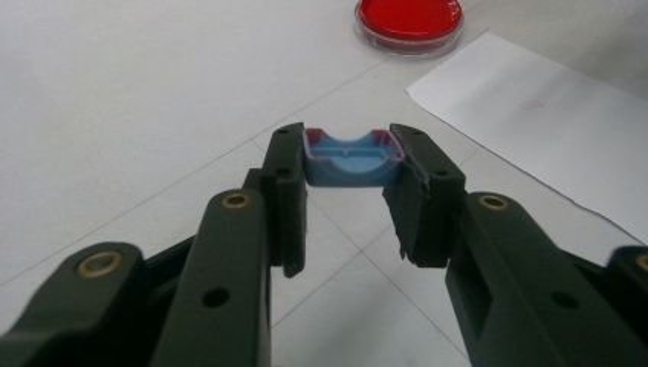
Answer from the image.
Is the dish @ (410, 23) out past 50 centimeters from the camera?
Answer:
No
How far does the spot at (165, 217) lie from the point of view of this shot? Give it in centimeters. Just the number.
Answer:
16.4
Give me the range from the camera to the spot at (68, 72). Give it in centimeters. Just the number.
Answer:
23.2
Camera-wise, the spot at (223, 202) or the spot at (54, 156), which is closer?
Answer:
spot at (223, 202)
